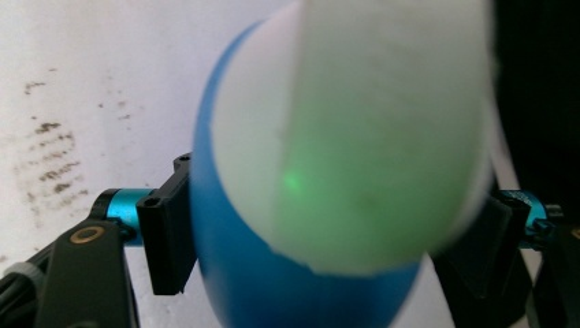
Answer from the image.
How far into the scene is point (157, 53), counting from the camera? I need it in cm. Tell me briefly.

Estimated at 22.5 cm.

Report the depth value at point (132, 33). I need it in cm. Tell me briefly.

Approximately 22.5 cm.

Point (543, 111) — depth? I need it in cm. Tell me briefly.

It's 24.9 cm away.

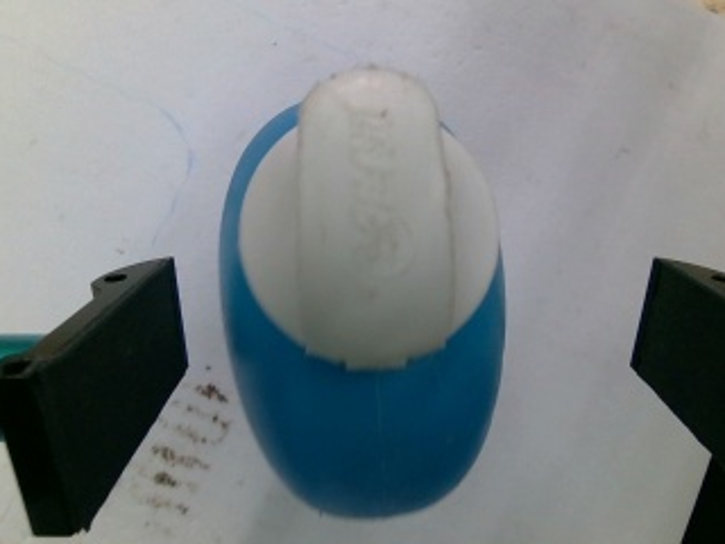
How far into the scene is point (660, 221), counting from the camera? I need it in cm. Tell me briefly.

Estimated at 26.0 cm.

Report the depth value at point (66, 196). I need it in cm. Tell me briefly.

Approximately 25.2 cm.

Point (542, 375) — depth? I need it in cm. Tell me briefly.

It's 24.7 cm away.

